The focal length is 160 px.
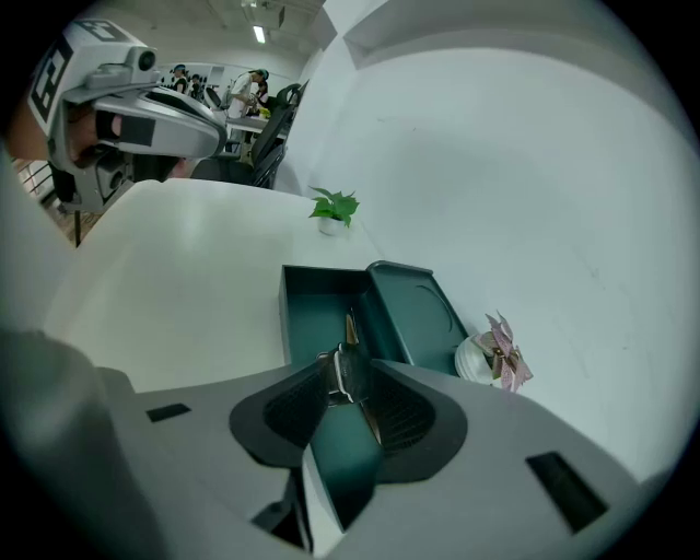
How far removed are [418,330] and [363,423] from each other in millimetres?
127

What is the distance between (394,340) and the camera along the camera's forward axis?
17.2 cm

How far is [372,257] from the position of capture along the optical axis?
0.374 m

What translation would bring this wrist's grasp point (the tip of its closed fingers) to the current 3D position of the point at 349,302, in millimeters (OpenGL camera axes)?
(9, 17, -138)

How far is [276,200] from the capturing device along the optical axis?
1.178 ft

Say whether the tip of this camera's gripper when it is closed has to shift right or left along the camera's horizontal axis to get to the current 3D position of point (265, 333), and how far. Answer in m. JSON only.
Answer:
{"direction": "left", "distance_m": 0.090}

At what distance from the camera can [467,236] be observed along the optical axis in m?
0.229

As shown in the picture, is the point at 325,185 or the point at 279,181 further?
the point at 279,181

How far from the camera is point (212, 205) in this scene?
0.260 m

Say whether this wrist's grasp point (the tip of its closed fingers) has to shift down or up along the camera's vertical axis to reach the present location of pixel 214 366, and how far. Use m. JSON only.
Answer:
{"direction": "down", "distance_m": 0.037}

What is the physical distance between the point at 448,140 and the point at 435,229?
0.617 feet

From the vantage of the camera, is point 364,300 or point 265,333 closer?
point 265,333

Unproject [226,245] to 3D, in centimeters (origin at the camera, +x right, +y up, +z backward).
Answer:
(-19.1, 5.2, -22.3)

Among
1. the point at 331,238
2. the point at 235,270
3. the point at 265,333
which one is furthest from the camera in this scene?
the point at 331,238

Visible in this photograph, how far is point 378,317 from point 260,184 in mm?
681

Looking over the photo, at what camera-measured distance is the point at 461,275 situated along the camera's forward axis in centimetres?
23.9

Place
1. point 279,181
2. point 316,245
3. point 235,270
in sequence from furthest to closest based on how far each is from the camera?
point 279,181
point 316,245
point 235,270

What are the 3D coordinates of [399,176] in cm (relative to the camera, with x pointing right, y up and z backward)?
(12.4, 24.6, -35.1)

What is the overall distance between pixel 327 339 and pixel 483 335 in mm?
176

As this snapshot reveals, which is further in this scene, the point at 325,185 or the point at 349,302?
the point at 325,185

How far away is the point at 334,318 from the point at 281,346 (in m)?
0.076

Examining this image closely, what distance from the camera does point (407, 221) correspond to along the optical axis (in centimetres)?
33.6

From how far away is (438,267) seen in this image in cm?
27.5

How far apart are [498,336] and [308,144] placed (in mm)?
1211

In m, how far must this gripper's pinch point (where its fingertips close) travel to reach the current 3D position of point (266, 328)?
0.115

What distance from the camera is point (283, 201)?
37.0 centimetres

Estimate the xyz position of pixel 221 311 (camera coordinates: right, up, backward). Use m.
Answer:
(-0.150, -0.039, -0.166)
